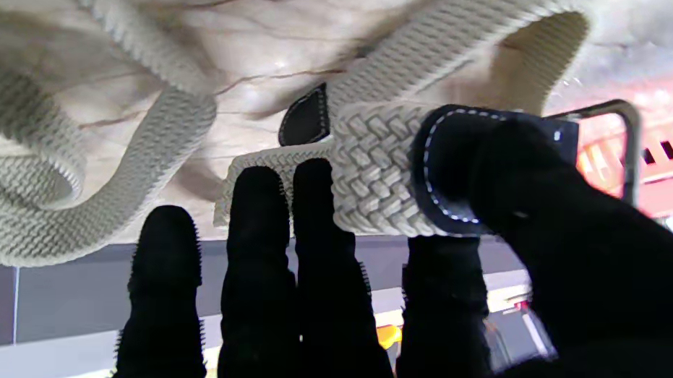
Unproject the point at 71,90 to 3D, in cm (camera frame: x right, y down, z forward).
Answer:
(-11.9, -4.4, 17.4)

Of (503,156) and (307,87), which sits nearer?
(503,156)

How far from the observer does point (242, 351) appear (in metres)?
0.093

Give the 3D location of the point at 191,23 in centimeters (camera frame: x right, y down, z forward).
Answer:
(-5.7, -6.4, 15.3)

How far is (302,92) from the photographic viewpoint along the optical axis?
211mm

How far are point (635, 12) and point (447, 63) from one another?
0.134m

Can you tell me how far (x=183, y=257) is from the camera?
0.350 feet

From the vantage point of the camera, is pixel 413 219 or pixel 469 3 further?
pixel 469 3

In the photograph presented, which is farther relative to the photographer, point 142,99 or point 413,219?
point 142,99

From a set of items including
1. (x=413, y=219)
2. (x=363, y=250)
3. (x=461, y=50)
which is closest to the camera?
(x=413, y=219)

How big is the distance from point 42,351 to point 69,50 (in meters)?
0.284

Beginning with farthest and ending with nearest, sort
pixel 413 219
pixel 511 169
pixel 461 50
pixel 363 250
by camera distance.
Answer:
pixel 363 250 > pixel 461 50 > pixel 413 219 > pixel 511 169

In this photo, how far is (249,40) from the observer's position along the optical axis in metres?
0.168

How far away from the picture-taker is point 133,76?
0.175 metres

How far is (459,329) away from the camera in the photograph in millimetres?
109

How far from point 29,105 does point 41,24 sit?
0.118 ft

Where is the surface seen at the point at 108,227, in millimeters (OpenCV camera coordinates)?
(-113, 19, 193)

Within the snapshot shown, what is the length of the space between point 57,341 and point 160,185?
24.7 cm

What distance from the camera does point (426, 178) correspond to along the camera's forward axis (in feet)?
0.300

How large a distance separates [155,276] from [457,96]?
20.7cm

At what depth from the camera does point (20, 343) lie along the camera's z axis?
12.29 inches

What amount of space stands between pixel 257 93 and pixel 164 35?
0.059 meters

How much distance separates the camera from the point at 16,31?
14.0 centimetres
